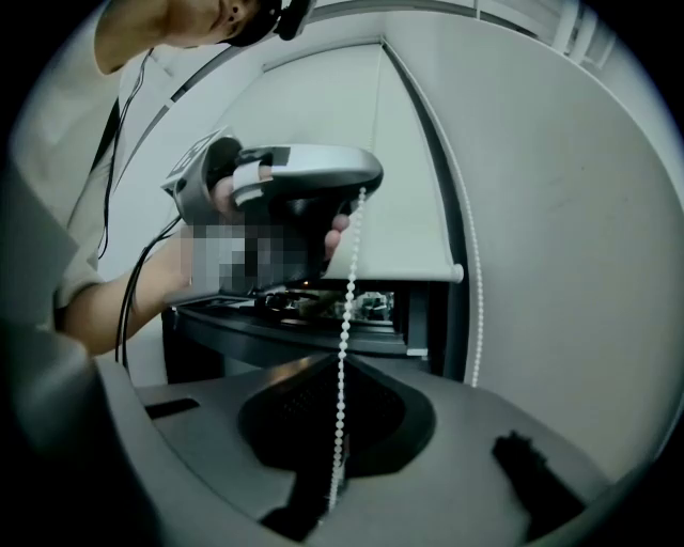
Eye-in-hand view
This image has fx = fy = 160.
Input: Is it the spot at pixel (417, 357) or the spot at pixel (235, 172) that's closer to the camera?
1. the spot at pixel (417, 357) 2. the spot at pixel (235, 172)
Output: 2. the spot at pixel (235, 172)
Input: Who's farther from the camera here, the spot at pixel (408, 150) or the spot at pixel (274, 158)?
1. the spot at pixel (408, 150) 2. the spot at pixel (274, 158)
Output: 1. the spot at pixel (408, 150)
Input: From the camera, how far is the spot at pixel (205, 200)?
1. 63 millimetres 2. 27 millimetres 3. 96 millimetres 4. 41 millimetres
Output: 3. 96 millimetres
